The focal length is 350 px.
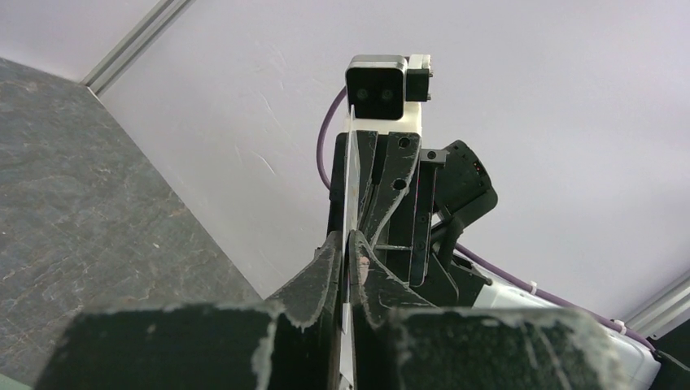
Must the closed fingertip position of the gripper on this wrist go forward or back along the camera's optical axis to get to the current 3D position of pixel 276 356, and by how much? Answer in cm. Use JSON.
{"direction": "back", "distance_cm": 11.6}

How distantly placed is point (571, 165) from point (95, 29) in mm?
894

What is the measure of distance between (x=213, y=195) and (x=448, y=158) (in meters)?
0.537

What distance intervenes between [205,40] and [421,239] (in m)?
0.663

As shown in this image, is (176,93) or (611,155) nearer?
(611,155)

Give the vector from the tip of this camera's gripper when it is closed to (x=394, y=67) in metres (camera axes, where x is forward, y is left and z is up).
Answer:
(0.092, -0.032, 0.107)

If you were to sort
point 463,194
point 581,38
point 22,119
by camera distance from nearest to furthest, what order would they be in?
point 463,194 < point 22,119 < point 581,38

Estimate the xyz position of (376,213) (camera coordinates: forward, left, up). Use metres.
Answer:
(0.200, -0.015, -0.010)

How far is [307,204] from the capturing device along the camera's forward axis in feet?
2.246

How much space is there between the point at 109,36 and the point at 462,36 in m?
0.664

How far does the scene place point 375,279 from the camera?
9.3cm

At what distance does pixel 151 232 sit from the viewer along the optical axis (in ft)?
1.735

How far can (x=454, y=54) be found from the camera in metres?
0.640

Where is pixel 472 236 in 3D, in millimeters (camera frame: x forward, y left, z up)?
(651, -225, -74)

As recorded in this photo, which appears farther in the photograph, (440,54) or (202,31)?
(202,31)

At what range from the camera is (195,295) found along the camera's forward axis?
510 mm

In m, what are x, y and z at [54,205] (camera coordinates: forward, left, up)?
(0.418, 0.355, -0.012)

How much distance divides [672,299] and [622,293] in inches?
2.79

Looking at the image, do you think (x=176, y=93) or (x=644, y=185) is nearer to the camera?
(x=644, y=185)

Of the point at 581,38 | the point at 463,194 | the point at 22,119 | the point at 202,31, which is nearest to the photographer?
the point at 463,194

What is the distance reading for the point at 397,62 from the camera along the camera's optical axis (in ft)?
0.803

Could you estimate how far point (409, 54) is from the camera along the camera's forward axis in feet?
2.131

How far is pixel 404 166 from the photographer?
8.73 inches

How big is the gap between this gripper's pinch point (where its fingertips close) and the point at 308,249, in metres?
0.551

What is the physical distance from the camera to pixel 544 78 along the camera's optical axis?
0.622 m

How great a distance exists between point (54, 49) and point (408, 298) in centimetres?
80.1

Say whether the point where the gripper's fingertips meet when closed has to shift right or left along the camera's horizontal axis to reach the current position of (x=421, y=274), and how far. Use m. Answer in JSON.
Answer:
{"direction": "right", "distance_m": 0.048}
